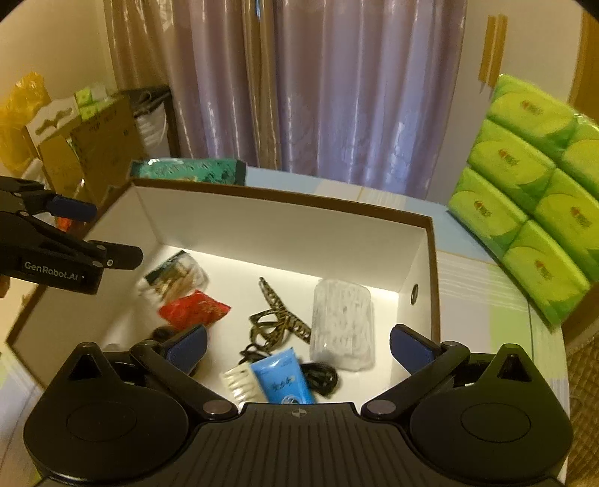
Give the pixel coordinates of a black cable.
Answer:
(318, 377)

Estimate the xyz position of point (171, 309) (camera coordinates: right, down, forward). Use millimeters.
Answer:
(-131, 52, 265)

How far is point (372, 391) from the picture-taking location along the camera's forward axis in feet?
0.801

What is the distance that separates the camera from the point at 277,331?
0.920ft

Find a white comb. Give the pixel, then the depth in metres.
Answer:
[240, 382], 0.211 metres

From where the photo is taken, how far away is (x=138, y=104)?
1031 mm

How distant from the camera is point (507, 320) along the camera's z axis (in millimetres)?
284

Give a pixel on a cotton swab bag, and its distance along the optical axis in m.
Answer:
[176,277], 0.303 m

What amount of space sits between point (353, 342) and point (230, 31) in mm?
1321

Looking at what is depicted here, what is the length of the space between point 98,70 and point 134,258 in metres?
1.816

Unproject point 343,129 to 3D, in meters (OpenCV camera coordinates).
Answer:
(0.207, -0.610, 1.208)

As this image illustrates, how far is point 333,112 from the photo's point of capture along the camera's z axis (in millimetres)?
1166

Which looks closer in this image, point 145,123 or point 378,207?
point 378,207

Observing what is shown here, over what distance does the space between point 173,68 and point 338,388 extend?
1564 mm

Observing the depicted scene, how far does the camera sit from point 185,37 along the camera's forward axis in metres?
0.986

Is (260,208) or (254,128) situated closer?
(260,208)

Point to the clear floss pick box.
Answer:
(343, 324)

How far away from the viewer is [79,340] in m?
0.239

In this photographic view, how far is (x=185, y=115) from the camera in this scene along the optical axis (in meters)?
1.294

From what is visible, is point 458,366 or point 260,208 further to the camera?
point 260,208

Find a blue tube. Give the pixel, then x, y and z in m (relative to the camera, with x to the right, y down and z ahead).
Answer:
[283, 380], at (-0.014, 0.106, 0.229)

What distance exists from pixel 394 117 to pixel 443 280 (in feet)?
3.300

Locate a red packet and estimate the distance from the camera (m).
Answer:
(193, 309), 0.271 m
